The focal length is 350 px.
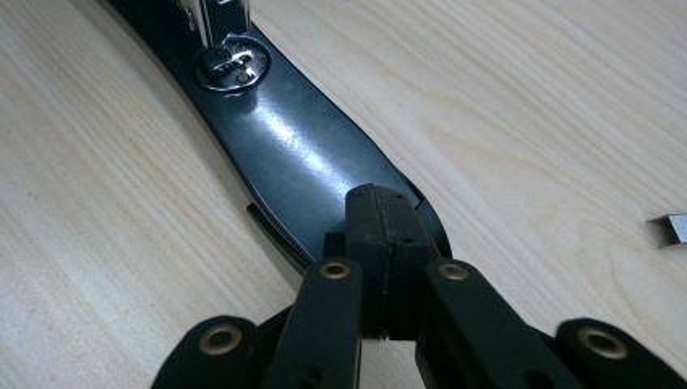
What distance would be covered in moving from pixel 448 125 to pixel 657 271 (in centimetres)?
10.5

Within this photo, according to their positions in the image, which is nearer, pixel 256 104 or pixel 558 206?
pixel 256 104

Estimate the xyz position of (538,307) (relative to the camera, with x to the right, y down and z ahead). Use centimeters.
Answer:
(7.3, 4.2, 13.0)

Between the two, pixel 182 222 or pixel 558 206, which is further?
pixel 558 206

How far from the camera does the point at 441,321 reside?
6.2 centimetres

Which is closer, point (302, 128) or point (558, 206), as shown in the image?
point (302, 128)

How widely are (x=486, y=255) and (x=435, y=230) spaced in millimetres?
49

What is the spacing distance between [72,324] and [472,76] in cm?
18.4

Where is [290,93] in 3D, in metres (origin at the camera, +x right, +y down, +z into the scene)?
(-0.019, -0.037, 0.129)

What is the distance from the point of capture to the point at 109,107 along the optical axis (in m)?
0.131

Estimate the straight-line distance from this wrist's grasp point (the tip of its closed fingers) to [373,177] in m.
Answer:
0.016

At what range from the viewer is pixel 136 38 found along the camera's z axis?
0.145 m

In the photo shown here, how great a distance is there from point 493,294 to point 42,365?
120 millimetres

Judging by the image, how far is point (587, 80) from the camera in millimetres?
184

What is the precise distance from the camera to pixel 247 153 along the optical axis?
0.118 metres

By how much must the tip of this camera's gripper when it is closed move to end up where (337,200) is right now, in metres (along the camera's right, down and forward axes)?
(-0.011, -0.005, 0.004)

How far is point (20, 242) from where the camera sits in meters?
0.109

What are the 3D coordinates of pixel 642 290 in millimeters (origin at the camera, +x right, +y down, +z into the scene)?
(120, 39, 141)

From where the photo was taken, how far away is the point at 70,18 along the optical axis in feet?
0.470

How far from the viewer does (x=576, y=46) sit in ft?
0.635

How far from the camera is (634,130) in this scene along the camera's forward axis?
0.176 m

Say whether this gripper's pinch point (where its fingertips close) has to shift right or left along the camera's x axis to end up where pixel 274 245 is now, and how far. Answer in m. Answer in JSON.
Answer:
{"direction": "left", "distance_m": 0.032}

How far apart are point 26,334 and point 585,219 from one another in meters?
0.202

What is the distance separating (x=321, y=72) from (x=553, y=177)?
0.112 meters

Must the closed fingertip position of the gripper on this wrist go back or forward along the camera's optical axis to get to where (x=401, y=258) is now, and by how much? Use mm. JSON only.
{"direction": "back", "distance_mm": 38}
